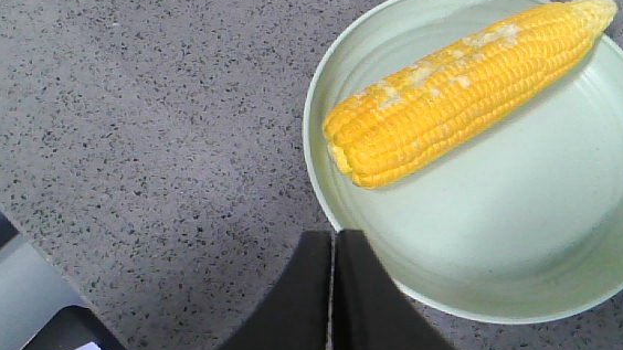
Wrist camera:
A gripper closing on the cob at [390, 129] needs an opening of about forty-seven millimetres.
